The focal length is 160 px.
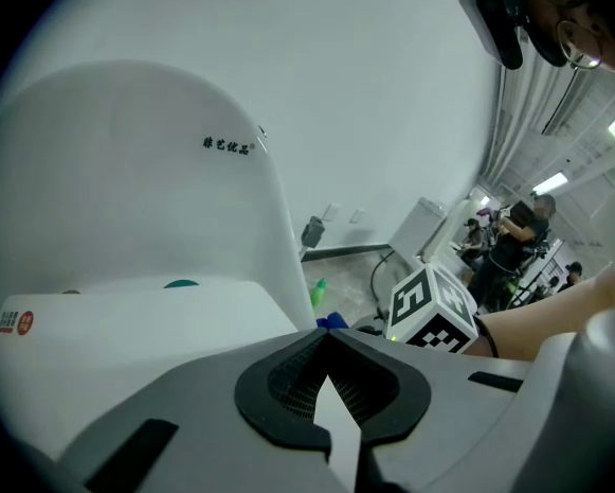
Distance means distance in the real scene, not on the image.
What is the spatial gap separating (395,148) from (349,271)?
83.3 cm

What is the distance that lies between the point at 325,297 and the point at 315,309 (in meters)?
0.10

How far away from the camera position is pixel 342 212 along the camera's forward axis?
0.87 metres

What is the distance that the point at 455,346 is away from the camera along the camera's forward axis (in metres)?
0.09

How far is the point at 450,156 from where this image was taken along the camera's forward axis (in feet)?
3.29

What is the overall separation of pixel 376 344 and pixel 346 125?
2.277 feet

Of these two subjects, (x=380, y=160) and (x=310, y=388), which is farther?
(x=380, y=160)

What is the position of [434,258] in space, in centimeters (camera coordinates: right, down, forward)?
(81.6, 7.1, 84.6)

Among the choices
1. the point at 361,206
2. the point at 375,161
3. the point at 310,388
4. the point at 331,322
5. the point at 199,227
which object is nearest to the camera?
the point at 310,388

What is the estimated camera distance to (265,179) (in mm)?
173

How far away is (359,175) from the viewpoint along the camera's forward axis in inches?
29.03

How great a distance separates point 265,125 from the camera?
411 millimetres

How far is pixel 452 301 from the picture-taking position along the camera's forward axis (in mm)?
102

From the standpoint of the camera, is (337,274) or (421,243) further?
(337,274)

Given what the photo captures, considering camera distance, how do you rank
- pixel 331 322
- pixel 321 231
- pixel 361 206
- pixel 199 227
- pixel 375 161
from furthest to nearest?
pixel 361 206 > pixel 375 161 > pixel 321 231 > pixel 331 322 > pixel 199 227

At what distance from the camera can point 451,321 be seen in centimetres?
9.1

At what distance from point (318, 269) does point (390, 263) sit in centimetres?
51.2

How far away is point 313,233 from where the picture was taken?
55.5cm

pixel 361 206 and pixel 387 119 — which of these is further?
pixel 361 206

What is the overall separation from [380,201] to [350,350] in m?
1.06

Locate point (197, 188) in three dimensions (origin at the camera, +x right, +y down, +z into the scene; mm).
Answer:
(-119, -63, 151)

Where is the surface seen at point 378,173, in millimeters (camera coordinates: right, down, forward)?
(384, -408, 786)

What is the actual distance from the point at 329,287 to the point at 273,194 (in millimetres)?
819
